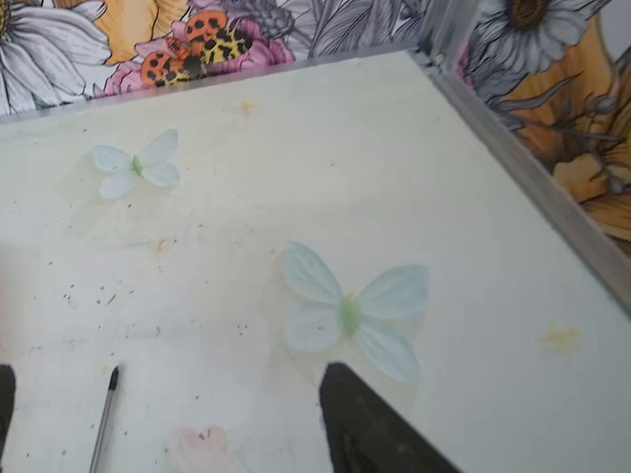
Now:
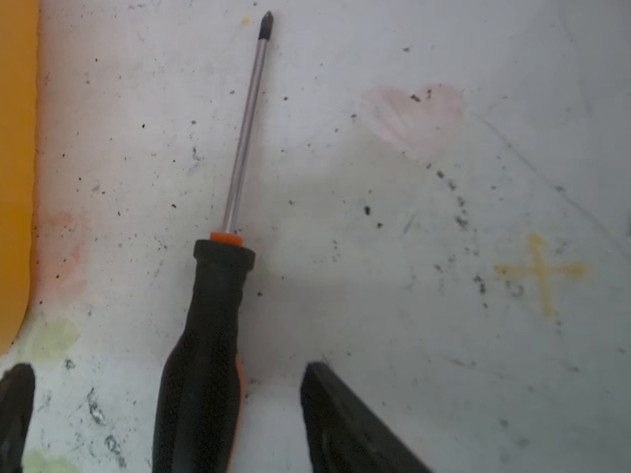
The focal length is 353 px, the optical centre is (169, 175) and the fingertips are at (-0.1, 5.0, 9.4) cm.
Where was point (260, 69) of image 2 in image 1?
[108, 411]
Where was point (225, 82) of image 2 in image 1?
[88, 417]
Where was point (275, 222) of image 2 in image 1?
out of view
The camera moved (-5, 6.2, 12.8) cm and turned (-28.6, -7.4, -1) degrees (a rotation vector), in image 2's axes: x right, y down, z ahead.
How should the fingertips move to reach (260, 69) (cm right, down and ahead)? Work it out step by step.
Same point in image 1: (108, 411)
Lens distortion: small, but non-square pixels can throw off triangulation
Estimated depth: about 16.5 cm
Right of the camera: about 4.3 cm
Down from the camera: about -4.6 cm
From the fingertips = (right, down, depth) - fingertips = (4.3, -4.6, 16.5) - (-0.1, 5.0, 9.4) = (4.4, -9.6, 7.1) cm
Between the fingers? no
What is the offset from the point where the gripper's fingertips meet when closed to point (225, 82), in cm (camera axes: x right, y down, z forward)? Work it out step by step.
Same point in image 1: (88, 417)
Lens distortion: small, but non-square pixels can throw off triangulation
Estimated depth: about 17.2 cm
Right of the camera: about 2.7 cm
Down from the camera: about -4.2 cm
From the fingertips = (right, down, depth) - fingertips = (2.7, -4.2, 17.2) - (-0.1, 5.0, 9.4) = (2.8, -9.2, 7.8) cm
Between the fingers? no
